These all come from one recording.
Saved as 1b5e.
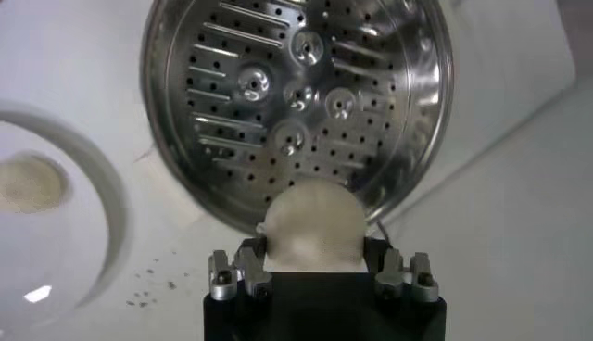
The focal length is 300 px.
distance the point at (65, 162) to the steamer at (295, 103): 340 mm
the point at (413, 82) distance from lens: 352 mm
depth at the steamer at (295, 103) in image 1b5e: 346 mm
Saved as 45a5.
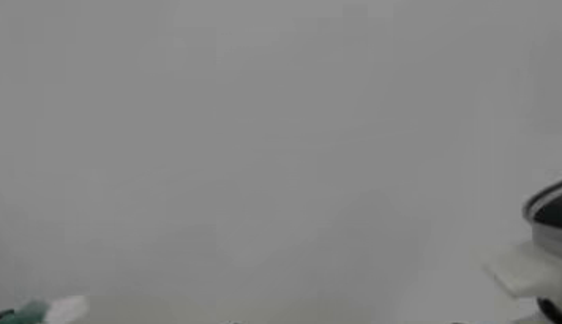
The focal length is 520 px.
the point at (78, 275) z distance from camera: 728 mm
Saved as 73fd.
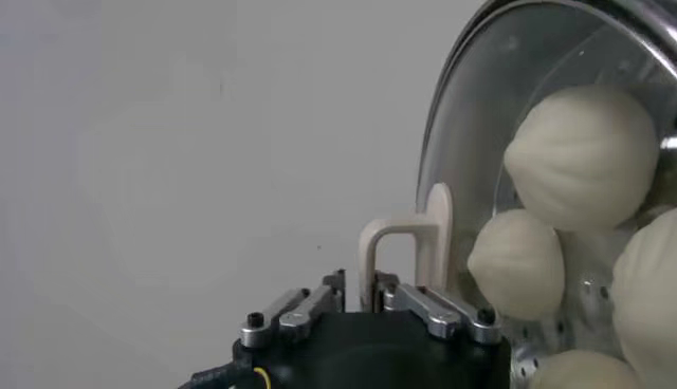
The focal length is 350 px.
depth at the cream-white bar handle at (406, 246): 502 mm
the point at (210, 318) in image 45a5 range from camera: 706 mm
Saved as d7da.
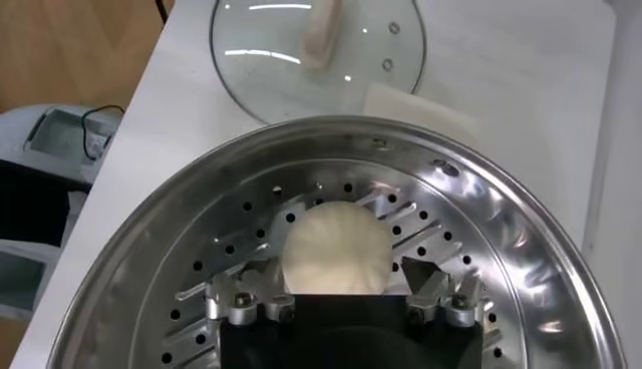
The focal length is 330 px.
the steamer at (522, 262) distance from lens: 213 mm
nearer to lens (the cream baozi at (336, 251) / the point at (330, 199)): the cream baozi at (336, 251)
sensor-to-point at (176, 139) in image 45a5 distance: 696 mm
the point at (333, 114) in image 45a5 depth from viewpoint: 665 mm
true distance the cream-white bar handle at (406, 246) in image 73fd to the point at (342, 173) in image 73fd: 139 mm
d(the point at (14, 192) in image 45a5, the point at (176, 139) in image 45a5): 239 mm
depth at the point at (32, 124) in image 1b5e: 424 mm
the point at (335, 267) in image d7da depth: 200 mm
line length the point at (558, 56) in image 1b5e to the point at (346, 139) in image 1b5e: 539 mm
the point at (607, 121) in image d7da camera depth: 454 mm
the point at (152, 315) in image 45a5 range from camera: 717 mm
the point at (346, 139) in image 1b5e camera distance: 367 mm
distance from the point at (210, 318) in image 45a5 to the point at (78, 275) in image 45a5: 193 mm
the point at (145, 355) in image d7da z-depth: 218 mm
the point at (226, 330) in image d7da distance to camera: 144 mm
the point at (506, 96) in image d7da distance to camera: 451 mm
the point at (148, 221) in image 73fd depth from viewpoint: 506 mm
